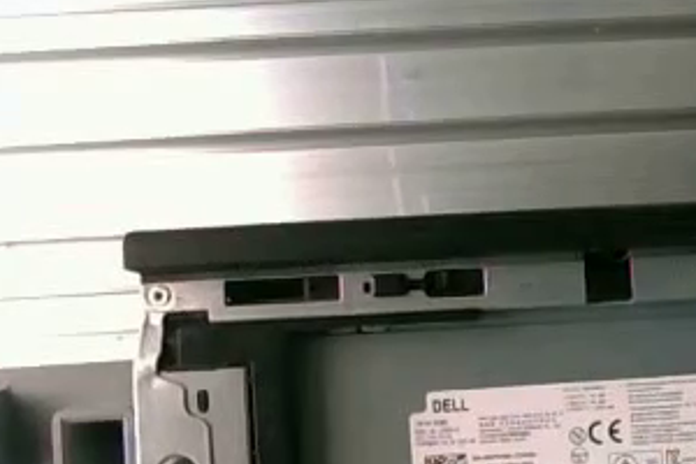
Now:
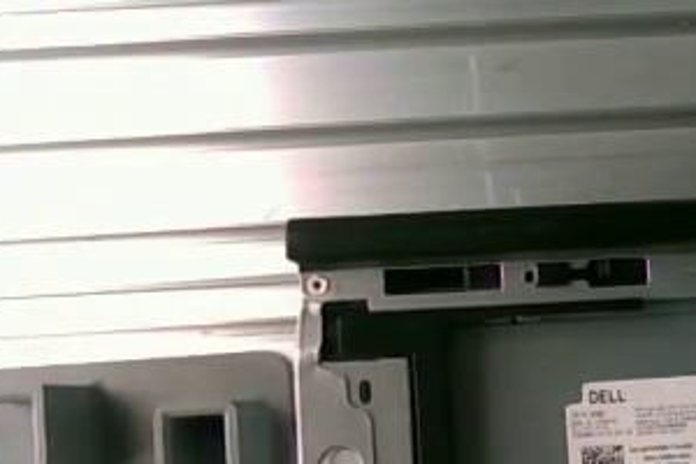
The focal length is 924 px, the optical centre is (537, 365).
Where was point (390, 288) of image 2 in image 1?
[230, 299]
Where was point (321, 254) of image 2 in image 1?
[161, 265]
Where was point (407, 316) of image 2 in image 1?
[246, 326]
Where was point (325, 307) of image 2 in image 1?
[167, 317]
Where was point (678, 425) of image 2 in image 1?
[521, 434]
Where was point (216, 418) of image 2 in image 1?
[116, 424]
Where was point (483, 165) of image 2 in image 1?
[392, 172]
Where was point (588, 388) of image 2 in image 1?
[431, 397]
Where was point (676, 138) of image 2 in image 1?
[584, 144]
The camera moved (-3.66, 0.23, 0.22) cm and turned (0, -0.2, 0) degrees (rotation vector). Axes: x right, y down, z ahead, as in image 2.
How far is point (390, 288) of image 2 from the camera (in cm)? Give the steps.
In image 1: (230, 299)
Lens distortion: small
Without the rotation = (230, 299) rotated by (0, 0.2, 0) degrees = (234, 299)
Disparity in x = 234 − 390 = -156 px
Pixels from centre = 234 − 537 = -303 px
Depth = (focal length × move right − pixels from centre × move ahead) / disparity = (924 × (-3.66) − (-303) × 0.22) / (-156) = (-3381.84 − (-66.66)) / (-156) = -3315.18 / (-156) = 21.3 cm
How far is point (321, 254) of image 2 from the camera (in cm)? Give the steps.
In image 1: (161, 265)
Lens distortion: small
Without the rotation = (161, 265) rotated by (0, 0.2, 0) degrees = (165, 265)
Disparity in x = 165 − 321 = -156 px
Pixels from centre = 165 − 537 = -372 px
Depth = (focal length × move right − pixels from centre × move ahead) / disparity = (924 × (-3.66) − (-372) × 0.22) / (-156) = (-3381.84 − (-81.84)) / (-156) = -3300 / (-156) = 21.2 cm
